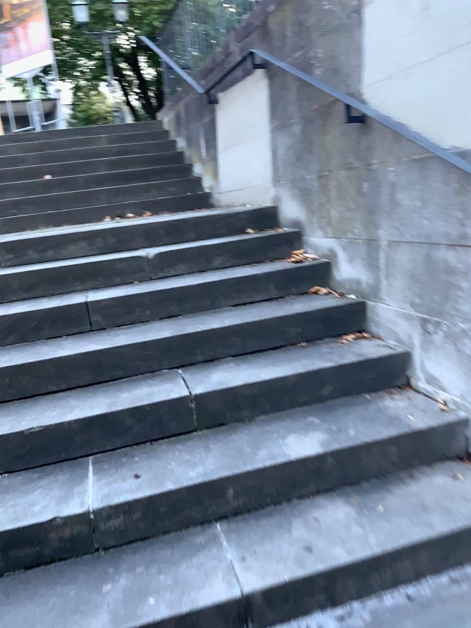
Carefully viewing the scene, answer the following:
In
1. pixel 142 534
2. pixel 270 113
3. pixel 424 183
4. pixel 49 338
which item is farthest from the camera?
pixel 270 113

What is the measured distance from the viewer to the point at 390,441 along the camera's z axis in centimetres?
175

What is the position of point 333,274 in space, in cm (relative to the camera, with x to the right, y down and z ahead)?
(50, -16, 265)

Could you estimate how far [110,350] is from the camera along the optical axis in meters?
2.15

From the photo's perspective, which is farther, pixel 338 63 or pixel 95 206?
pixel 95 206

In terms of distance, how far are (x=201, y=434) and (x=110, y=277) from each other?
1.12m

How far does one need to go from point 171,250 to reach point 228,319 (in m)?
0.72

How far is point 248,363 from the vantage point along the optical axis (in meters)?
2.18

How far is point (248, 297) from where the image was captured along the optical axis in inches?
102

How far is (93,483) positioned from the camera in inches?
66.1

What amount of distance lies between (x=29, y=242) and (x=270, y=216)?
1.41 meters

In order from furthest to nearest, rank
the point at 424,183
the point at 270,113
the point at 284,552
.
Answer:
the point at 270,113
the point at 424,183
the point at 284,552

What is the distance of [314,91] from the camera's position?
8.76 feet

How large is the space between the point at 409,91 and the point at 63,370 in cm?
171

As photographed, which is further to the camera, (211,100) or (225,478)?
(211,100)

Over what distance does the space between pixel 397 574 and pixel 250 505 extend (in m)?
0.47

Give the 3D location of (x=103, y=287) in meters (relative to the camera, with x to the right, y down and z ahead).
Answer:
(-0.66, -0.10, 2.62)

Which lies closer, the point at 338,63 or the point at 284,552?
the point at 284,552

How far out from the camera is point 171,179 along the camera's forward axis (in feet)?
16.2

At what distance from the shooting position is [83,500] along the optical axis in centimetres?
159

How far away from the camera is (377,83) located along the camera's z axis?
215 cm

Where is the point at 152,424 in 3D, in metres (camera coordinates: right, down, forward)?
(-0.30, 0.42, 1.89)

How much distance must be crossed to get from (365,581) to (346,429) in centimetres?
53
